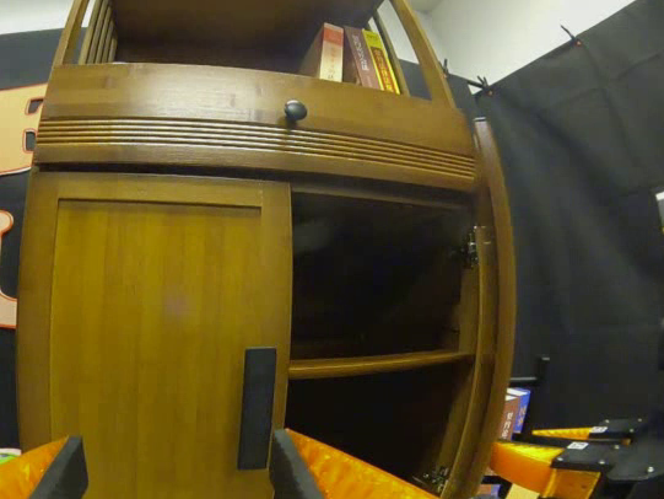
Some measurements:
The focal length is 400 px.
distance from the shoe cabinet at x=250, y=243 to the small round knob at x=293, y=112 (millimetres) = 175
distance the spot at pixel x=183, y=7 to the spot at pixel x=260, y=96 (millimetres) = 504
point-to-point distance the spot at pixel x=187, y=390–the spot at pixel x=163, y=373 (millimetres) = 32
the spot at pixel x=260, y=96 distance from lens (millimetres) = 431
